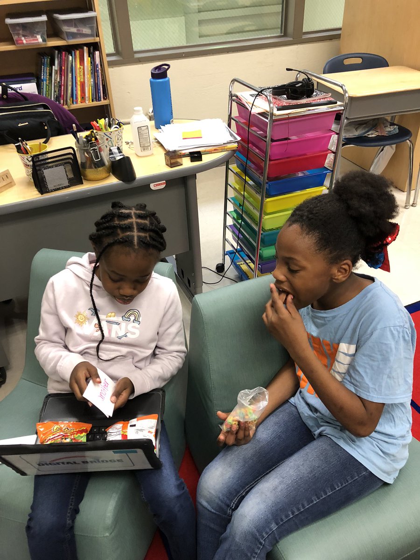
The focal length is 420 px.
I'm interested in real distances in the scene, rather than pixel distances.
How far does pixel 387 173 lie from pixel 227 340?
2.71 meters

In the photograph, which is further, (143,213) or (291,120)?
(291,120)

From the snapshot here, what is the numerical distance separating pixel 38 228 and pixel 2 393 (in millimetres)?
715

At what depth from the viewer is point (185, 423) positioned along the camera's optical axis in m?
1.42

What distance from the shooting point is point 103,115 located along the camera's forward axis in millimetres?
3117

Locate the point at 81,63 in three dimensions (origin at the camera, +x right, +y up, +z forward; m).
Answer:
(-0.83, 1.40, 2.72)

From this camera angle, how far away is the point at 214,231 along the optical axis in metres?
2.88

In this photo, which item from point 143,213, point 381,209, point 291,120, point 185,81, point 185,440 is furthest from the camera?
point 185,81

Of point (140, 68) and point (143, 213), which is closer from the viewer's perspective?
point (143, 213)

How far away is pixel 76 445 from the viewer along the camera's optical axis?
88 centimetres

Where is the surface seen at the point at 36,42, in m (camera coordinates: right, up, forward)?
(-1.05, 1.44, 2.55)

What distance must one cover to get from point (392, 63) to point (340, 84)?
1.56m

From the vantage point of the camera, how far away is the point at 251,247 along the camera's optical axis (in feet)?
7.17

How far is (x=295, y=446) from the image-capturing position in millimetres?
1103

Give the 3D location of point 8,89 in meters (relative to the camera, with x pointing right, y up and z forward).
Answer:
(-1.17, 1.11, 2.45)

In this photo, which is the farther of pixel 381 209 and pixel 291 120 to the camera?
pixel 291 120

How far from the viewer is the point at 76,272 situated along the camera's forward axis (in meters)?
1.15

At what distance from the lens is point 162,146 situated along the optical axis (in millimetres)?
1914

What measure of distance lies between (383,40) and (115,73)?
1.96 meters

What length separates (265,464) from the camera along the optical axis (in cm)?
107

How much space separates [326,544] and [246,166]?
5.20 feet

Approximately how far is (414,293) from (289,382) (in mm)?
1380

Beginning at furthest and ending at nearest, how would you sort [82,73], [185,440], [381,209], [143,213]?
[82,73]
[185,440]
[143,213]
[381,209]
